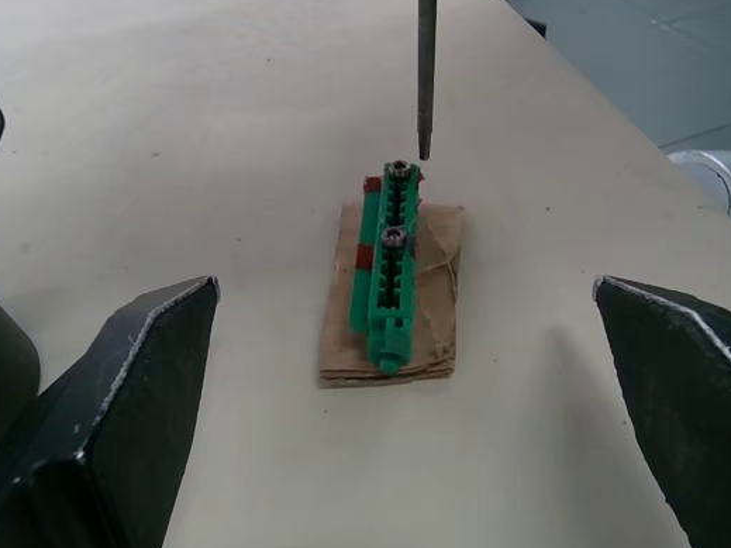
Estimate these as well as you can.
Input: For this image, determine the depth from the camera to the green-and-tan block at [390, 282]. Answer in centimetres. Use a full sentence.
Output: From the lens, the green-and-tan block at [390, 282] is about 11.4 cm away.
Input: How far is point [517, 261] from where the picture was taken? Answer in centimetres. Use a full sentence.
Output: Seen from the camera, point [517, 261] lies at a depth of 12.7 cm.
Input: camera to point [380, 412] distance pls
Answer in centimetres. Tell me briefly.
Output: Point [380, 412] appears at a camera distance of 10.6 cm.
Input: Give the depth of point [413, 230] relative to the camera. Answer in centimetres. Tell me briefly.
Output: The scene depth at point [413, 230] is 12.1 cm.
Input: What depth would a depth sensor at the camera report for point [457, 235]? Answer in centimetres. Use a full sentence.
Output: As far as I can tell, point [457, 235] is 13.2 cm from the camera.
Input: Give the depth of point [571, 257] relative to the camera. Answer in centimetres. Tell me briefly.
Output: Point [571, 257] is at a depth of 12.7 cm.
